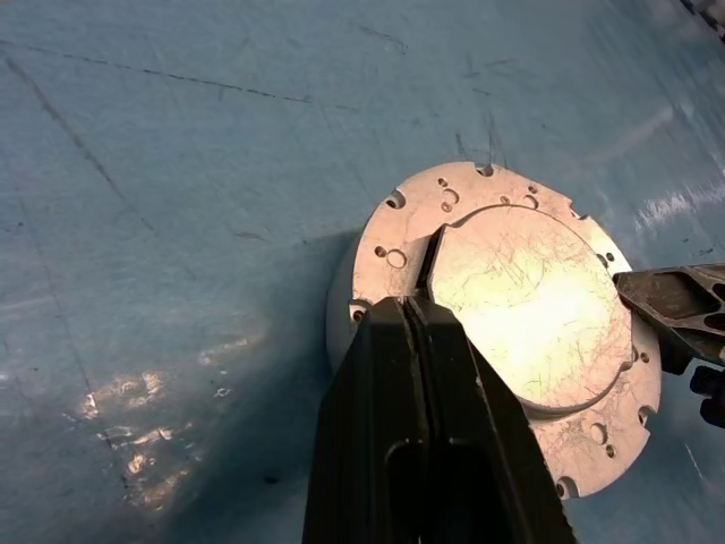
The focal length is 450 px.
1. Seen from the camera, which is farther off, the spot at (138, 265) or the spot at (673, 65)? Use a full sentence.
From the camera's viewpoint, the farther of the spot at (138, 265) and the spot at (673, 65) is the spot at (673, 65).
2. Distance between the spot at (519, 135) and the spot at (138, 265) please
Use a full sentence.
The spot at (519, 135) and the spot at (138, 265) are 20.9 centimetres apart.
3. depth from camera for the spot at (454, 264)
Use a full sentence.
The camera is separated from the spot at (454, 264) by 11.6 centimetres.
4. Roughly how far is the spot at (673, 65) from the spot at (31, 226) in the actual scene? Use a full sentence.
The vector from the spot at (673, 65) to the spot at (31, 226) has a length of 65.4 centimetres.
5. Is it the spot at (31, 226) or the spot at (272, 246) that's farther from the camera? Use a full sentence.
Comparing how far the spot at (31, 226) and the spot at (272, 246) are from the camera, the farther is the spot at (272, 246).
